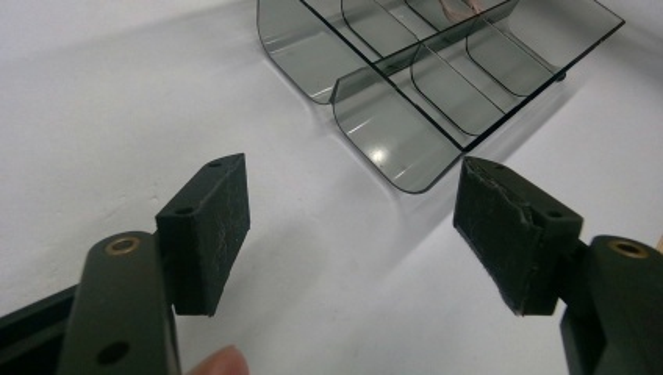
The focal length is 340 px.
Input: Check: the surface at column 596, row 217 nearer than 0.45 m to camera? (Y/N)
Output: Y
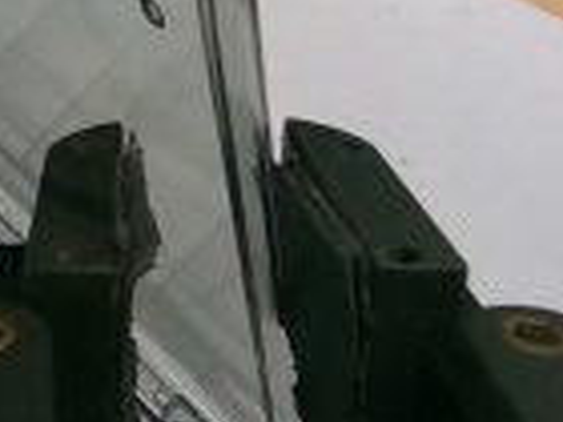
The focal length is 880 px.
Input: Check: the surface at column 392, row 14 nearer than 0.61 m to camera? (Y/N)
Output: Y
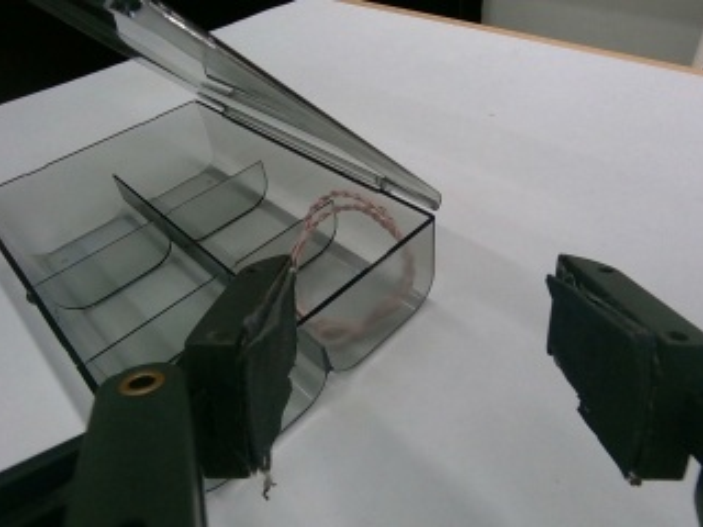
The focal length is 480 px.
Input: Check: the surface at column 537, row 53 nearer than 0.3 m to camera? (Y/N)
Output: N
